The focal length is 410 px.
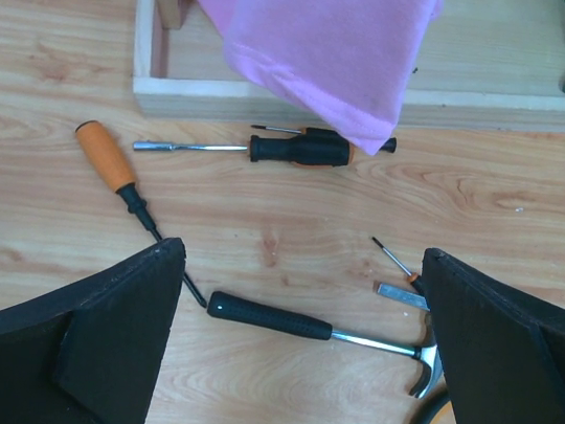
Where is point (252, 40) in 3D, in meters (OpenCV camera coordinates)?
(-0.014, -0.083, 0.196)

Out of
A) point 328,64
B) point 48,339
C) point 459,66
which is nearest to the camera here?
point 48,339

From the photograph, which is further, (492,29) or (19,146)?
(492,29)

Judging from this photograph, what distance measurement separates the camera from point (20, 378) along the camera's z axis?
0.223 ft

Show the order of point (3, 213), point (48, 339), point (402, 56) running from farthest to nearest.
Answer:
point (3, 213), point (402, 56), point (48, 339)

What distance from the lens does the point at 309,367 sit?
354 mm

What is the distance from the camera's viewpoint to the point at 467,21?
0.450m

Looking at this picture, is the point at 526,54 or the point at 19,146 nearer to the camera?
the point at 19,146

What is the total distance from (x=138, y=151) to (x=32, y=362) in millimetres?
326

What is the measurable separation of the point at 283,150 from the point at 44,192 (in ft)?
0.683

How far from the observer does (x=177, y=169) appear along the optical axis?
1.234 feet

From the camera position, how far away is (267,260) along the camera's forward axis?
1.210ft

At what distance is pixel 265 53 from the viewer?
0.199 m

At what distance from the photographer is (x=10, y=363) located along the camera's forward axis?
6.5 centimetres

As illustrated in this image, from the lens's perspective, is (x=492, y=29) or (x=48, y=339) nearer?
(x=48, y=339)

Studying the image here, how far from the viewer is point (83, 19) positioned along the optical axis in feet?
1.296

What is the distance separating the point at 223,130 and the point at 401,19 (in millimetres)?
267

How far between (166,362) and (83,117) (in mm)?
228

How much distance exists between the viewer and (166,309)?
0.440ft

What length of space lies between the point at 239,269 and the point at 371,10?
0.853 feet

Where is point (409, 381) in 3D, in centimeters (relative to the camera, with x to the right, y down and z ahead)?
(11.4, 15.1, 36.2)

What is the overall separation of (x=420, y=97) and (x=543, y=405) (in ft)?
1.100

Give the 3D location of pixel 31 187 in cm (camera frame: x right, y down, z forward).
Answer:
(-21.4, -2.1, 35.7)
